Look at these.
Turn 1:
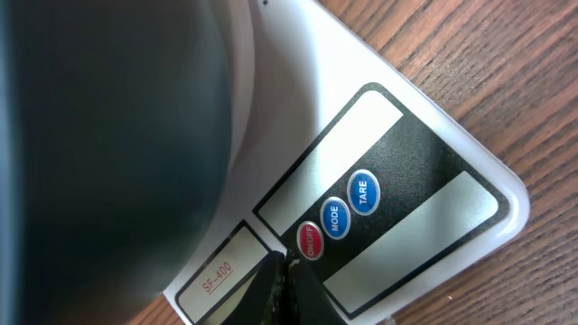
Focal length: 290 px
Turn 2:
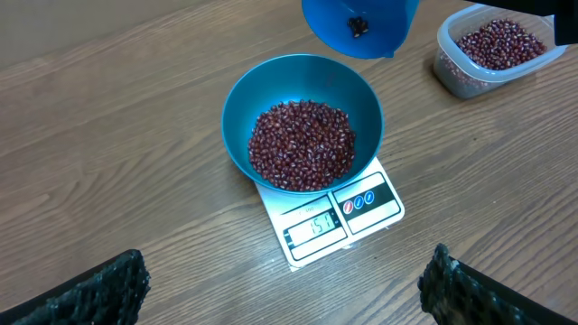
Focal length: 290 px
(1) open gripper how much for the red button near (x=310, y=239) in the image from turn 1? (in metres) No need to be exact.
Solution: around 0.01 m
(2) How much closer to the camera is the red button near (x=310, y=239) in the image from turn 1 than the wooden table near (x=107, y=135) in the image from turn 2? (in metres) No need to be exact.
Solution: 0.31 m
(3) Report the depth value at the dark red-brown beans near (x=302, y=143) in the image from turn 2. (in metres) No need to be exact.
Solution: around 0.34 m
